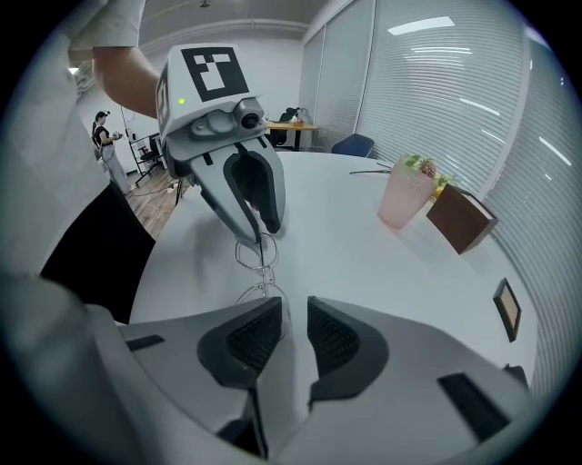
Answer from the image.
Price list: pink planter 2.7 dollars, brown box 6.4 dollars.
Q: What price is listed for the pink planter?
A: 2.7 dollars
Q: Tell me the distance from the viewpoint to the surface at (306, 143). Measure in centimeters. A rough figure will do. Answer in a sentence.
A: In this image, the depth of the surface at (306, 143) is roughly 233 cm.
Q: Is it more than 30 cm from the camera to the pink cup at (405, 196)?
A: no
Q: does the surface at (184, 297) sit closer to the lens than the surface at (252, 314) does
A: no
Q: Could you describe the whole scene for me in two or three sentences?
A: A long white table fills the middle of an office-like room, with a person on the left using a gripper that has a black-and-white square marker on top. On the right of the table are a pinkish container with greenery, a brown box and a small dark-framed item, next to windows covered by blinds. In the background someone in a cap is standing on a wood-look floor near another desk.
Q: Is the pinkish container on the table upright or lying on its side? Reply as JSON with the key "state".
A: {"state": "upright"}
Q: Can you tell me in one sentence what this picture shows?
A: A fisheye view from a gripper shows a white table where another hand-held gripper is holding a thin, looped wire-like object, with a few decorative items off to the right.
